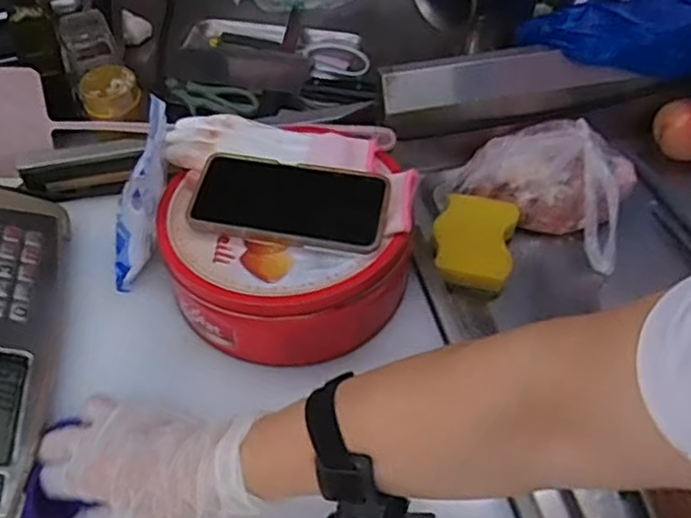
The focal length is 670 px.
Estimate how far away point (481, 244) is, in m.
0.63
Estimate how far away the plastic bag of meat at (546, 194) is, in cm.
70.3
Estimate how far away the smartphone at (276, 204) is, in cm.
58.4
